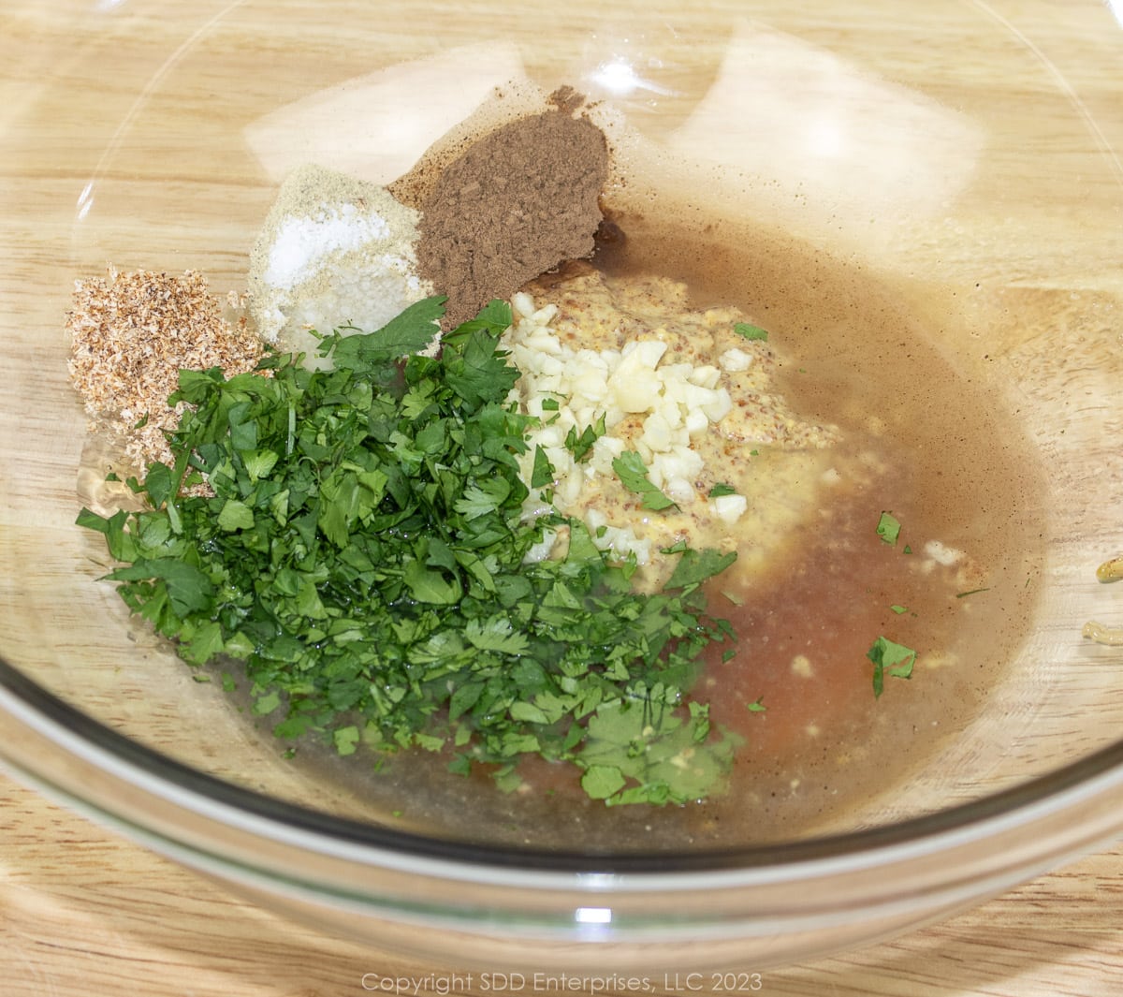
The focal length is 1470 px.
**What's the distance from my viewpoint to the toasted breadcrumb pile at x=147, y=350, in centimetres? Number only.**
20.4

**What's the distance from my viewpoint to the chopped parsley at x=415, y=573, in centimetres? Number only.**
18.4

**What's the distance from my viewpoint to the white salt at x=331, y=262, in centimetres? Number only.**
22.3

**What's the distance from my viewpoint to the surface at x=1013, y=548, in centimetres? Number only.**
20.6

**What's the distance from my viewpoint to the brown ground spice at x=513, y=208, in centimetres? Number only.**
22.7

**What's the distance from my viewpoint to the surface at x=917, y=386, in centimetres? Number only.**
22.3

